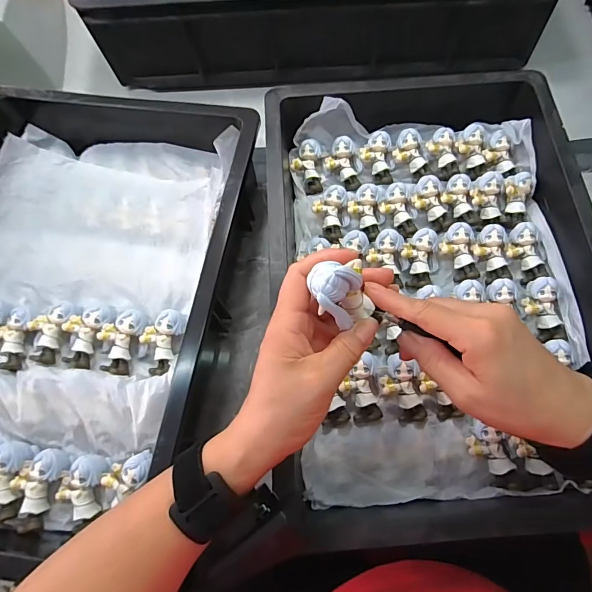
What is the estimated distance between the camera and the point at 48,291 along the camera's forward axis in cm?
43.6

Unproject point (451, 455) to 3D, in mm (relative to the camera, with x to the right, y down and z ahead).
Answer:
(142, 145, 336)

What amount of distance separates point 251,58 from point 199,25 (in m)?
0.070

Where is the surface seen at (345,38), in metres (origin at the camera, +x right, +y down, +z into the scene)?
(0.067, -0.335, 0.513)

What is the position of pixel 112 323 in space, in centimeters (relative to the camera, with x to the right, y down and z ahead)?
(-17.7, 2.8, 39.9)

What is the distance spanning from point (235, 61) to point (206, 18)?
0.195 feet

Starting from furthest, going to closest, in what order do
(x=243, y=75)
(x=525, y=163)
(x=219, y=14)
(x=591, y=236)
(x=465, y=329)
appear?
(x=243, y=75)
(x=219, y=14)
(x=525, y=163)
(x=591, y=236)
(x=465, y=329)

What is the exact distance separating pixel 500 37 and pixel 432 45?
9.4cm

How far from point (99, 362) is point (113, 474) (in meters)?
0.110

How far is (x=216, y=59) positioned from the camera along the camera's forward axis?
53.6cm

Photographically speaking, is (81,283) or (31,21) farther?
(31,21)

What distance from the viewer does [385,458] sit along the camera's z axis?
13.44 inches

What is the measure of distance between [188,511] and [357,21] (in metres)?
0.558

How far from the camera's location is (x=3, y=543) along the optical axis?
34.7cm

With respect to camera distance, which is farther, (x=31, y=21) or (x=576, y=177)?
(x=31, y=21)

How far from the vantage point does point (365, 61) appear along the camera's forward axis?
53.8cm

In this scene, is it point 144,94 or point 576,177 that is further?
point 144,94

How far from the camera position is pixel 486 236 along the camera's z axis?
398 millimetres

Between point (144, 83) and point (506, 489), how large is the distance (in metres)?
0.666

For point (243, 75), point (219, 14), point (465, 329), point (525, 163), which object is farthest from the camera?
point (243, 75)

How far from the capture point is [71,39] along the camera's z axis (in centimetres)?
64.3

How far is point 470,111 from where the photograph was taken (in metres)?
0.471

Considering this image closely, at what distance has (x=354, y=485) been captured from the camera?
33.7 cm
